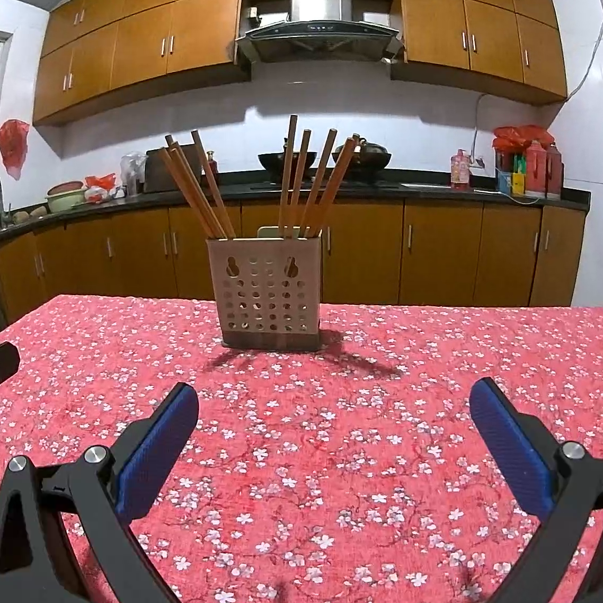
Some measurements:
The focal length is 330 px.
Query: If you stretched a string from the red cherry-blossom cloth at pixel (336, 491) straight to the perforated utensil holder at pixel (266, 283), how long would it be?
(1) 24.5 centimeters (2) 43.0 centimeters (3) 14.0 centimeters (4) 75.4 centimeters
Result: 1
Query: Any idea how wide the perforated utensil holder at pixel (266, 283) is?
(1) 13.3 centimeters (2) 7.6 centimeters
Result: 1
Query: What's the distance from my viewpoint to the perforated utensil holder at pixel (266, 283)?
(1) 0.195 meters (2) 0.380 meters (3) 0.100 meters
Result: 2
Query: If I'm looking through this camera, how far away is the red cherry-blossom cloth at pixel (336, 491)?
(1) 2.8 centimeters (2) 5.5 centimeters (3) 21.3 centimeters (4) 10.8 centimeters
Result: 3
